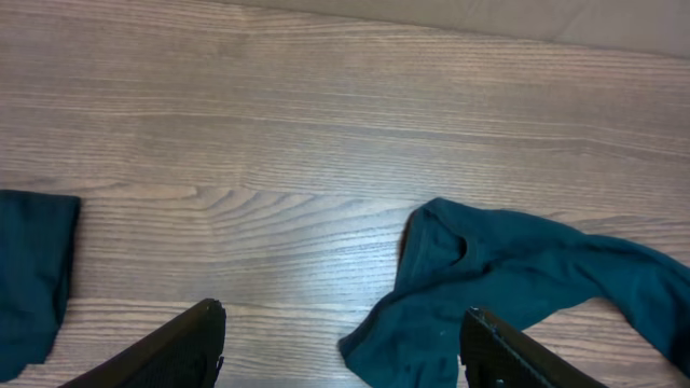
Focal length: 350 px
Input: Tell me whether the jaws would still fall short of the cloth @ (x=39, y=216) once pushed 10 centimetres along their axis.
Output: Yes
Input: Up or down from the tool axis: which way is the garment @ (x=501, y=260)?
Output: Down
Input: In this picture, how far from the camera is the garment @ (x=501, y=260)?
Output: 39.2 centimetres
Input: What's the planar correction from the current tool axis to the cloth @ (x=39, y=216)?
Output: 28.9 centimetres to the left and 8.9 centimetres down
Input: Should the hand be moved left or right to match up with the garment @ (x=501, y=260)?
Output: Right
